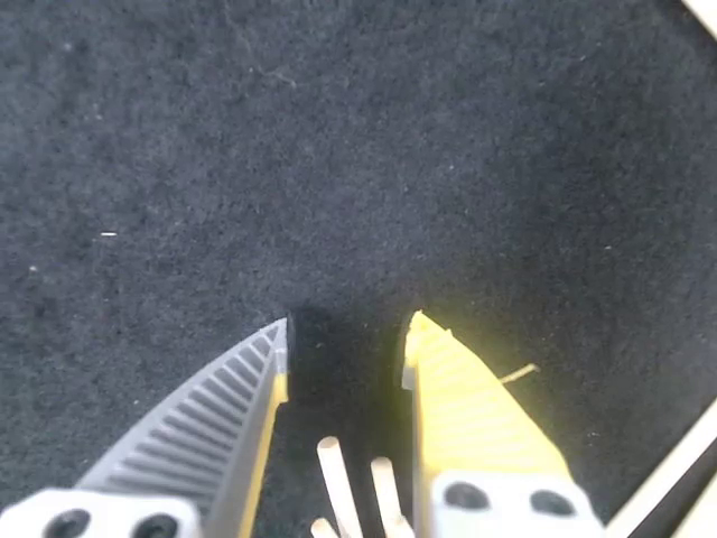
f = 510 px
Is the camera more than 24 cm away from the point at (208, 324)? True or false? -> False
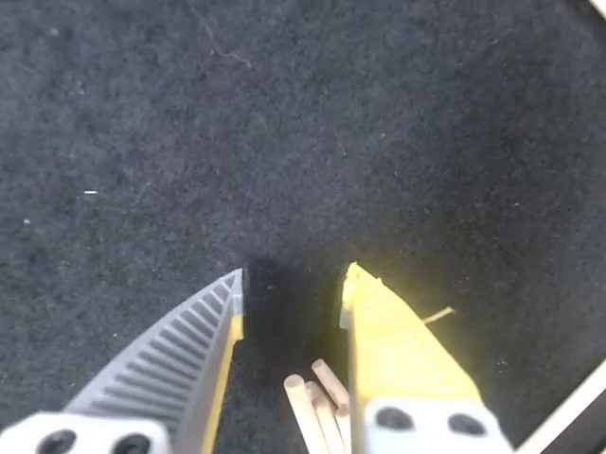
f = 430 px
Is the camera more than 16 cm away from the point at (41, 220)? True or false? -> False
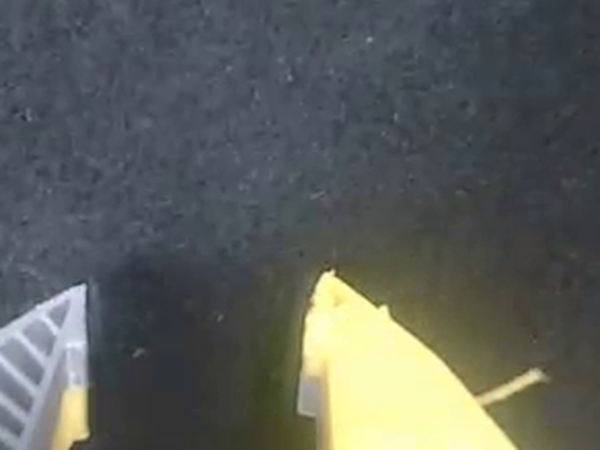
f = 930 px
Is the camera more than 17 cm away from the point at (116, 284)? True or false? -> False
